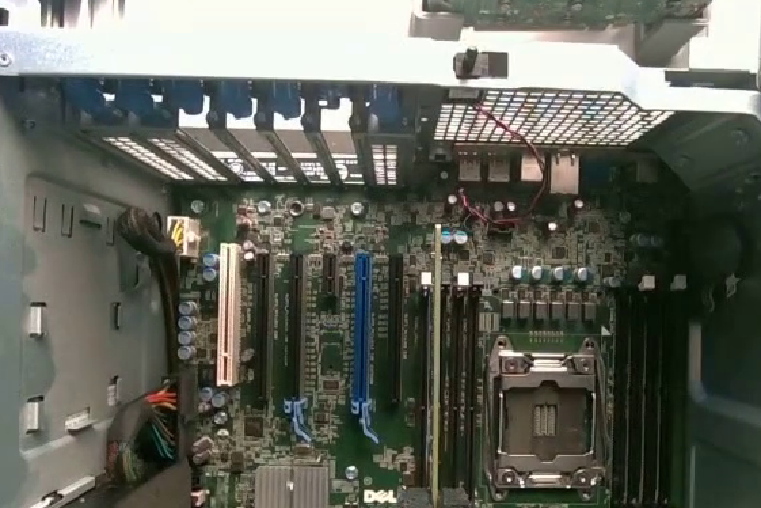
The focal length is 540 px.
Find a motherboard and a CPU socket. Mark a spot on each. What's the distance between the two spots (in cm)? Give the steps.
Motherboard: at (387, 341), depth ≈ 33.8 cm
CPU socket: at (547, 398), depth ≈ 33.7 cm
Difference in the image plane ≈ 10.7 cm
Depth difference = 33.8 − 33.7 = 0.1 cm
Straight-line distance = √(difference in the image plane² + depth difference²) = √(10.7² + 0.1²) = 10.7 cm
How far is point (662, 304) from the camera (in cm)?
33.9
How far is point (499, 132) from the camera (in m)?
0.288
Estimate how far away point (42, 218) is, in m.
0.217
